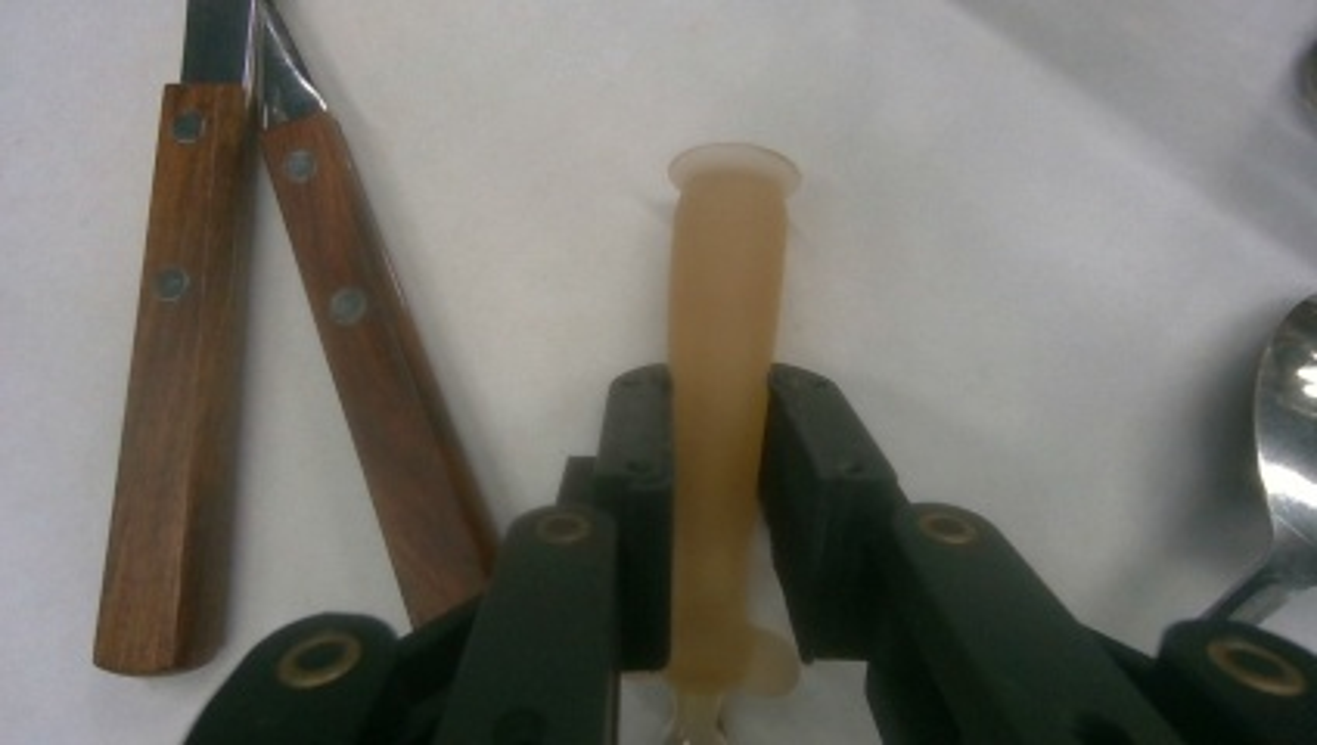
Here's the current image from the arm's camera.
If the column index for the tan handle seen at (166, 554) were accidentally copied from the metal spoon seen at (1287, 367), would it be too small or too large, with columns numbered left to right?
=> too large
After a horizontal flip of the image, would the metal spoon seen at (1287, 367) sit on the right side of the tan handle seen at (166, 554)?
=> no
